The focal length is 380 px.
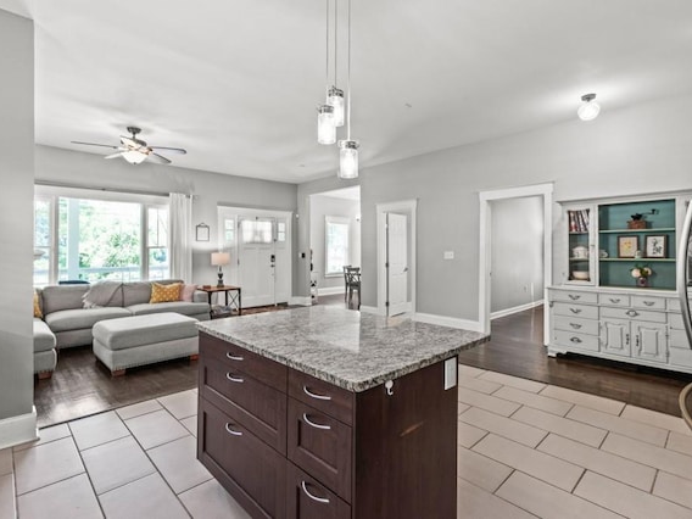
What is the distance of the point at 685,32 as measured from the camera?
8.46 feet

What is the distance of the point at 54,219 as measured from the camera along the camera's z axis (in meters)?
5.78

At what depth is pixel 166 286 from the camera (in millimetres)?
5933

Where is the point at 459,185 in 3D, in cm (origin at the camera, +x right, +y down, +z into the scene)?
(170, -109, 552)

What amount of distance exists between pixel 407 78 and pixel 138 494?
3542mm

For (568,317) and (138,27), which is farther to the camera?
(568,317)

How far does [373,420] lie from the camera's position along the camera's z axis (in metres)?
1.21

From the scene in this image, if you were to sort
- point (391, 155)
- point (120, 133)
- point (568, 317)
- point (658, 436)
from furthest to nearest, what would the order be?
point (391, 155) → point (120, 133) → point (568, 317) → point (658, 436)

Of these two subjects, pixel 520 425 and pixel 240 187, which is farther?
pixel 240 187

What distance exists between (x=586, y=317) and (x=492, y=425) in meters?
2.12

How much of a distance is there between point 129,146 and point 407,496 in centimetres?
467

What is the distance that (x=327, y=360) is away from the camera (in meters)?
1.38

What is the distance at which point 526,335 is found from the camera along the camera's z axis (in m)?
5.33

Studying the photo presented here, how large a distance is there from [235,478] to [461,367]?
282 cm

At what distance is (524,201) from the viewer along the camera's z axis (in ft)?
25.2

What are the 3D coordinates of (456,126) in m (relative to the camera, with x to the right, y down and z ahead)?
(1.37, -1.65, 4.61)

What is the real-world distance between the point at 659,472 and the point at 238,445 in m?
2.32

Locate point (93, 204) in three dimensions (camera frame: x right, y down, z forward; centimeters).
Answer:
(-398, -88, 615)

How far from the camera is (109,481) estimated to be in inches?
83.0

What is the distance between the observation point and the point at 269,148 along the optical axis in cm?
575

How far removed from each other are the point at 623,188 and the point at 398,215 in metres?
3.47

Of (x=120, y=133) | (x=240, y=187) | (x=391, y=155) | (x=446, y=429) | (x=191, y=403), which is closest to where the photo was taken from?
(x=446, y=429)

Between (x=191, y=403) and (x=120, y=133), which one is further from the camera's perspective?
(x=120, y=133)
